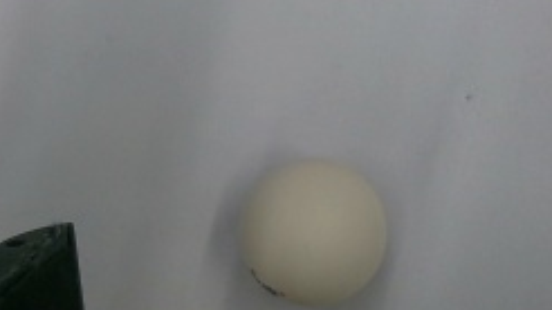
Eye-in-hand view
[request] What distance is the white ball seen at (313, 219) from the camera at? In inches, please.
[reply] around 4.8 inches
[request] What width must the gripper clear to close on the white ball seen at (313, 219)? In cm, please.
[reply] around 3.8 centimeters
